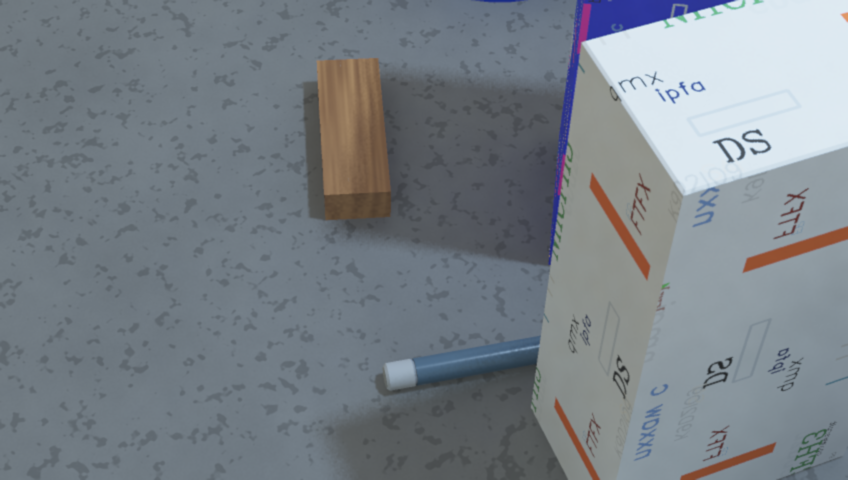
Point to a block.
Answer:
(353, 139)

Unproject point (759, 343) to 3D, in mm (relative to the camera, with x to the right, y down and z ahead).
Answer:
(99, 31, 441)

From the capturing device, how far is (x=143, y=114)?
0.630 meters

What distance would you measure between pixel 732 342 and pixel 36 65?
1.153ft

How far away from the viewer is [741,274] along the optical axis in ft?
1.334

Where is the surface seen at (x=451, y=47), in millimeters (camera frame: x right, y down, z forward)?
(12, -85, 660)

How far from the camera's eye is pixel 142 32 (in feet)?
2.173

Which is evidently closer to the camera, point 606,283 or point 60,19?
point 606,283

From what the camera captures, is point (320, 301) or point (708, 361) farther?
point (320, 301)

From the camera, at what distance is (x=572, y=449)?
50.8 centimetres

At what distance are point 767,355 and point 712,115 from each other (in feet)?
0.322

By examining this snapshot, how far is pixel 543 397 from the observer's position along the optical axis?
52.3 cm

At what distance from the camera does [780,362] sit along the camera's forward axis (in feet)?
1.496

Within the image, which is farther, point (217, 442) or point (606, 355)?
point (217, 442)

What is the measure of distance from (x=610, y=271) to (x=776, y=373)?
0.236ft

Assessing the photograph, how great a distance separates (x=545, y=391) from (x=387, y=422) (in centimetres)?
6.0

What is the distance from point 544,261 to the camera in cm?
58.4

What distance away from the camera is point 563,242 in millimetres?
458
